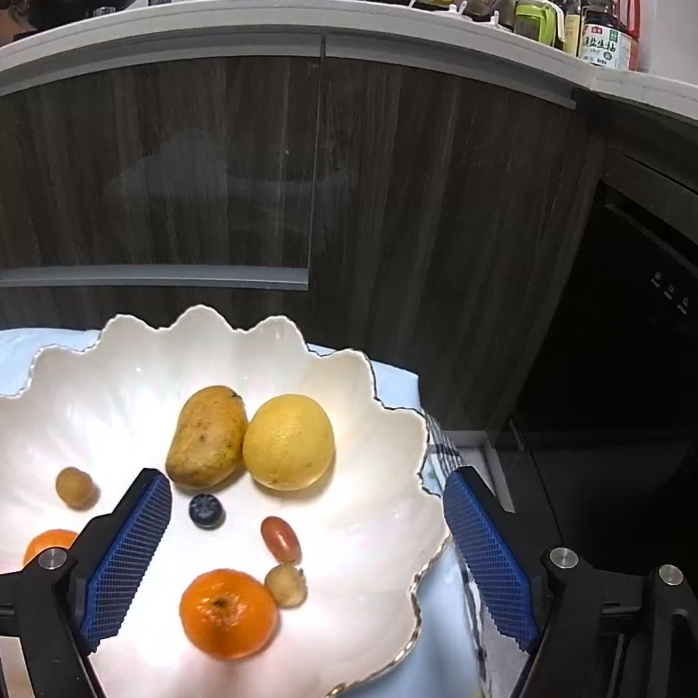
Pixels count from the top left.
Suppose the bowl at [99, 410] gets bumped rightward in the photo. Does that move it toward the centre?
yes
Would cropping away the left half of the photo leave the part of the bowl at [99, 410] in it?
no
